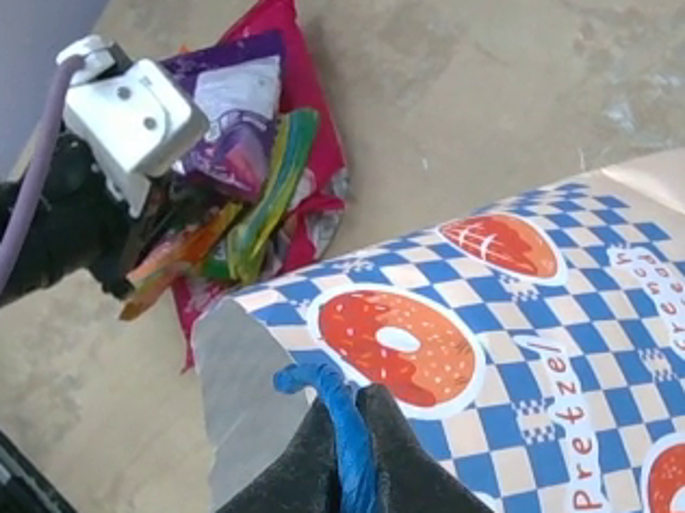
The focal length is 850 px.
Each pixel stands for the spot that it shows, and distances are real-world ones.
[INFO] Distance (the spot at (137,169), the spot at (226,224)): 0.190 meters
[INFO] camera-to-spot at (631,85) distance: 0.557 meters
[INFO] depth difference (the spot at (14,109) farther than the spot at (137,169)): 0.454 meters
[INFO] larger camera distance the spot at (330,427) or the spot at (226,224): the spot at (226,224)
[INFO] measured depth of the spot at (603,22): 0.581 meters
